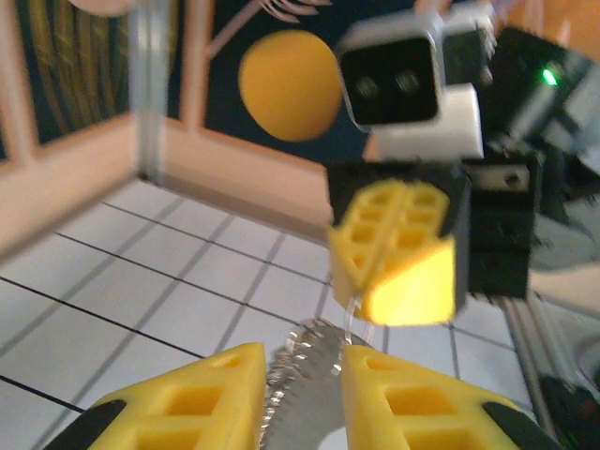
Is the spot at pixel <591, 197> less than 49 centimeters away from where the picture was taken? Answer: Yes.
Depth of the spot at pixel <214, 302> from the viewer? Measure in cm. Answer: It's 50.0 centimeters away.
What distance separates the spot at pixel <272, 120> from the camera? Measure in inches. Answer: It's roughly 26.1 inches from the lens.
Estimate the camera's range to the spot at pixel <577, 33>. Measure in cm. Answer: Looks like 49.6 centimeters.
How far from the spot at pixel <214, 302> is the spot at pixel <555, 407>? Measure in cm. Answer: About 46.6 centimeters, straight-line.
